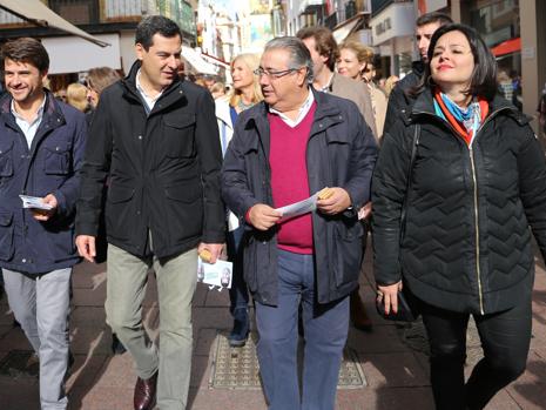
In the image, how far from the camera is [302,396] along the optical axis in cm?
367

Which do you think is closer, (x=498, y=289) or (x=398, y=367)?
(x=498, y=289)

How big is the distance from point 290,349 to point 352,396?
0.91 metres

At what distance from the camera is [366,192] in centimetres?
328

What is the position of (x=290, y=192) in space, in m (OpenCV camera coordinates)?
(0.08, -0.06, 3.24)

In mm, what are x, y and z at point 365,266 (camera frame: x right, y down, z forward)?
(959, 632, 7330)

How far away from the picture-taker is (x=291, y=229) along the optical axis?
325 centimetres

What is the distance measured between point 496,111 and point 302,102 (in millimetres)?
920

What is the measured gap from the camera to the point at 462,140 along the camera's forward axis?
2822mm

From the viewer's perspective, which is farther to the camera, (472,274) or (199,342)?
(199,342)

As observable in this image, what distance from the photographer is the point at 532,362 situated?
4471mm

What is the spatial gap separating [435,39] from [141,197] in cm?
159

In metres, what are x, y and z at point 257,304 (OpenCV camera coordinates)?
(-0.07, 0.48, 3.39)

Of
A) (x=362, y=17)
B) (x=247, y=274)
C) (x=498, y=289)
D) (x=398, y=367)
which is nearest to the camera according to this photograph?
(x=498, y=289)

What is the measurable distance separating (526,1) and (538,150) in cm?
1055

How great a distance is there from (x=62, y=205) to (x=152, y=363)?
1002 millimetres

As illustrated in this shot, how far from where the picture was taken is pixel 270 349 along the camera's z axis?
3338mm

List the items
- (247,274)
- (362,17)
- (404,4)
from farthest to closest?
(362,17) > (404,4) > (247,274)

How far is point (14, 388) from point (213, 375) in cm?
122

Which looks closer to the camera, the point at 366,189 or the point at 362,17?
the point at 366,189

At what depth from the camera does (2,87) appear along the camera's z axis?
21.4 ft

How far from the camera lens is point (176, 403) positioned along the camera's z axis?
3646 mm

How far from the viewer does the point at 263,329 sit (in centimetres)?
335
